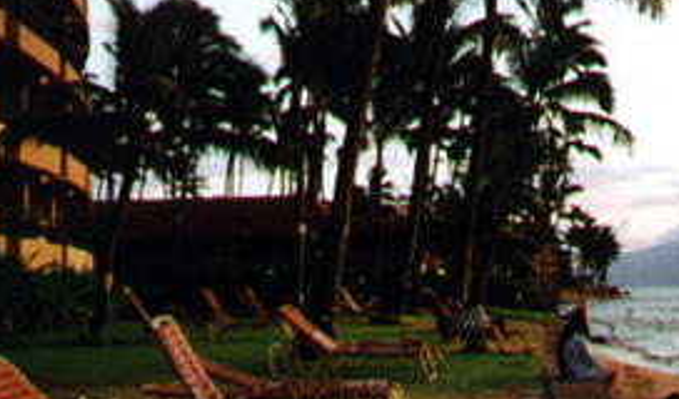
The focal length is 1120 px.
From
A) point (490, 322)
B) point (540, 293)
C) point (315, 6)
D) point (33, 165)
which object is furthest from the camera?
point (540, 293)

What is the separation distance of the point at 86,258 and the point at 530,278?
908 inches

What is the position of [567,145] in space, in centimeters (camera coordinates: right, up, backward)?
(1052, 248, -5087)

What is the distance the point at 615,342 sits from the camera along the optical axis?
36181 mm

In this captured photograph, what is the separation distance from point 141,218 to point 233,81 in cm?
1057

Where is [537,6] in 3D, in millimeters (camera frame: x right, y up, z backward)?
(4860, 4753, -27124)

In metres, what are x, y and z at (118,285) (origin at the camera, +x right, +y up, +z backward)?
(-6.56, -2.59, -34.76)

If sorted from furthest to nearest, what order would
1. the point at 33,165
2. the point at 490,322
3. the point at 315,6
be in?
the point at 33,165, the point at 315,6, the point at 490,322

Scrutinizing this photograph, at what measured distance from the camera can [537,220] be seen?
2347 inches

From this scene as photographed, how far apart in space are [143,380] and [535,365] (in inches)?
217

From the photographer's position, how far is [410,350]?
12852mm

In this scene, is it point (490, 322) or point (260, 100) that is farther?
point (260, 100)

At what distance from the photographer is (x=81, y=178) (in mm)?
39065

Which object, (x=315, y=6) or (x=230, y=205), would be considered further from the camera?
(x=230, y=205)

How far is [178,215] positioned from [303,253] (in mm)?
10341

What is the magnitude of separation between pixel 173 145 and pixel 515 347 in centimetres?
892

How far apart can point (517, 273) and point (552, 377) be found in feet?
127

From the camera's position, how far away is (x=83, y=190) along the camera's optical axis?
40.7 m

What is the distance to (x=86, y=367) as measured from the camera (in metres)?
15.5

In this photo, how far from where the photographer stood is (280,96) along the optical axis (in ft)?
150

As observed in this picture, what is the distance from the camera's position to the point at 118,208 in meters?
20.8

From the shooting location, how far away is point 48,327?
2574 centimetres
